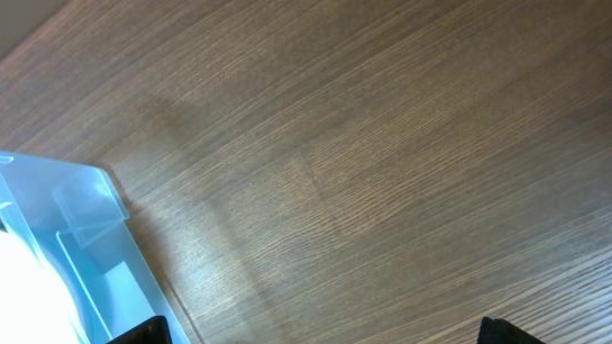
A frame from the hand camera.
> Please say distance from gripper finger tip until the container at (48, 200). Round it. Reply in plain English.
Distance from the fingertips to the container: 0.33 m.
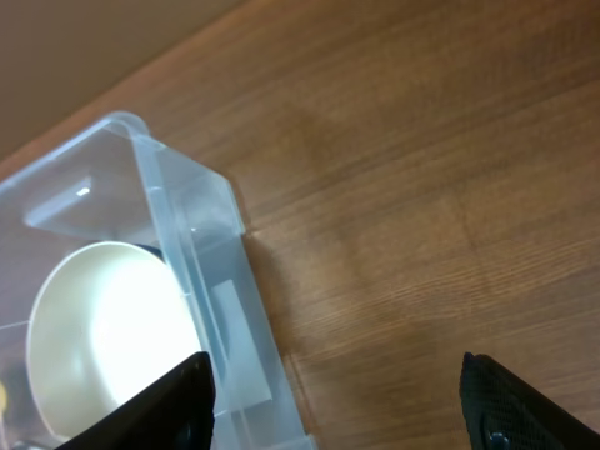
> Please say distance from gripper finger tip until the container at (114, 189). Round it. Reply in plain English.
Distance from the fingertips to the container: 0.37 m.
